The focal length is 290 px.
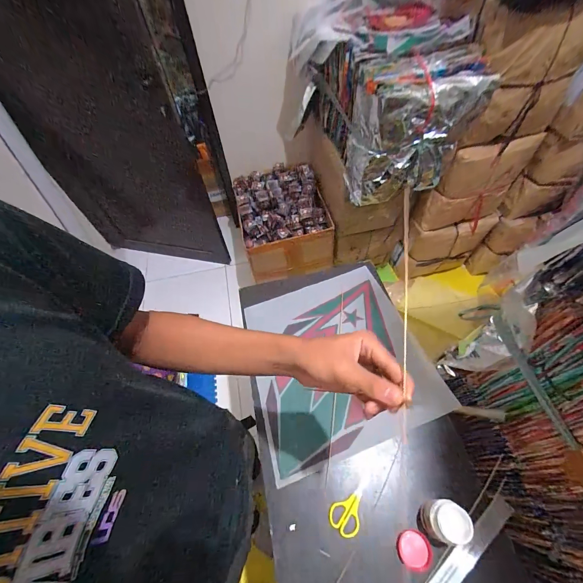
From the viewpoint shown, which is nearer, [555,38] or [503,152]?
[555,38]

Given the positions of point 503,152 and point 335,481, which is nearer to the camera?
point 335,481

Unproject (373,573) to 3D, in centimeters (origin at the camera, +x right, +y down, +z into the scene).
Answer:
(13.5, 46.6, 47.2)

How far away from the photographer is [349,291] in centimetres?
78.5

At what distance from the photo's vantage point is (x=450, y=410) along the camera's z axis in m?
0.60

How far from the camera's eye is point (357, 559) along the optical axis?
48.2 centimetres

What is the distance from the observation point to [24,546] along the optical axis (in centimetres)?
15.6

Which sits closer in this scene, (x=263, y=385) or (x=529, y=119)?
(x=263, y=385)

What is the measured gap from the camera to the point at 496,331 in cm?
56.8

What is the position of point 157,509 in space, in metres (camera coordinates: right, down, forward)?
(-0.161, 0.262, 0.344)

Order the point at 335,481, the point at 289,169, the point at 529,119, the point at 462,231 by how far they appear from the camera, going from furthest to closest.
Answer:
the point at 289,169, the point at 462,231, the point at 529,119, the point at 335,481

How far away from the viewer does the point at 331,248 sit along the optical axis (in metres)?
1.36

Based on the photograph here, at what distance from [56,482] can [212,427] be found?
0.793ft

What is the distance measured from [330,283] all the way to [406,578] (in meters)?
0.61

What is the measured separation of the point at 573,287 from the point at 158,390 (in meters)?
0.57

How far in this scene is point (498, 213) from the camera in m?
1.42

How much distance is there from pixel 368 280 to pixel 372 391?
51.5 centimetres

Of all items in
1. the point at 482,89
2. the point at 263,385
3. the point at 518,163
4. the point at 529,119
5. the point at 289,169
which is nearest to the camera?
the point at 263,385

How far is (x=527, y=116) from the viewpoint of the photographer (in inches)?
39.45

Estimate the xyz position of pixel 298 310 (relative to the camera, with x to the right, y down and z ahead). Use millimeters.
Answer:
(20, 56, 849)

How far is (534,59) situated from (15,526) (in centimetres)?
141.0

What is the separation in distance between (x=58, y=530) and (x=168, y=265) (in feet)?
6.23

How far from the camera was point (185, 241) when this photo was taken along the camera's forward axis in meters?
1.81
